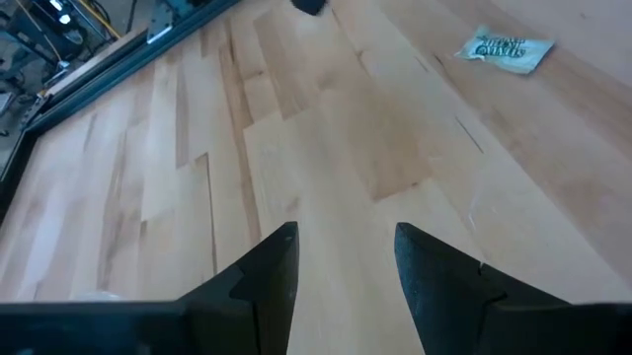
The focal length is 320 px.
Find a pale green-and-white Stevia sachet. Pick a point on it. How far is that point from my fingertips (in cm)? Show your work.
Where the fingertips would meet: pixel (348, 236), depth ≈ 11.0 cm
Pale green-and-white Stevia sachet: pixel (516, 53), depth ≈ 22.3 cm
Forward = object depth − fingertip depth = 22.3 − 11.0 = 11.3 cm
Right of the fingertips ≈ 13.0 cm
Down from the fingertips ≈ -10.9 cm
Distance = √(forward² + right² + down²) = √(11.3² + 13.0² + (-10.9)²) = 20.4 cm
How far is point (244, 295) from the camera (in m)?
0.060
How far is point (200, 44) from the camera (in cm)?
45.9
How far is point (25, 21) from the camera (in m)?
2.722
